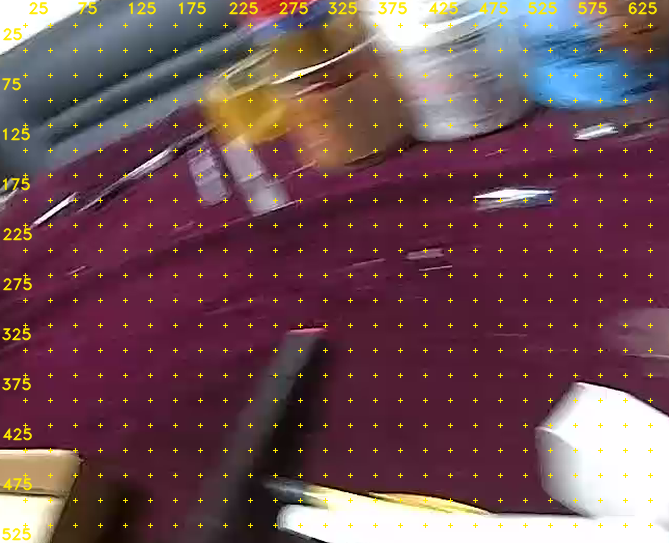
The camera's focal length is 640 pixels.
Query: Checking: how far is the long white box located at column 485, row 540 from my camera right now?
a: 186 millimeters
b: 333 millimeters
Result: a
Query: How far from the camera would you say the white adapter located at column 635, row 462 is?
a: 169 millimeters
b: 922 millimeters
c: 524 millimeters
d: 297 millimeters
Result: a
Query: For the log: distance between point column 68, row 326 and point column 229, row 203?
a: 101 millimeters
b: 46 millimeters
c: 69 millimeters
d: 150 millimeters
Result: d
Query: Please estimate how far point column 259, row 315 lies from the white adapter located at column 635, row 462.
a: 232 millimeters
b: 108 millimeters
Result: a
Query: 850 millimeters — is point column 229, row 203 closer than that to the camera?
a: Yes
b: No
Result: a
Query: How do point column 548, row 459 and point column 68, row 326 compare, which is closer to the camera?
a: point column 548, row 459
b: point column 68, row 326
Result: a
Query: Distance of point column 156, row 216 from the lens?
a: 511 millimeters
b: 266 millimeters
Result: a
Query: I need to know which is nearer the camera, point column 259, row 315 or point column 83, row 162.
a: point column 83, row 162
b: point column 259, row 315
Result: b
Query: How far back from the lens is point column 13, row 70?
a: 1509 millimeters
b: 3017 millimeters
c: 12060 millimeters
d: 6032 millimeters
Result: a
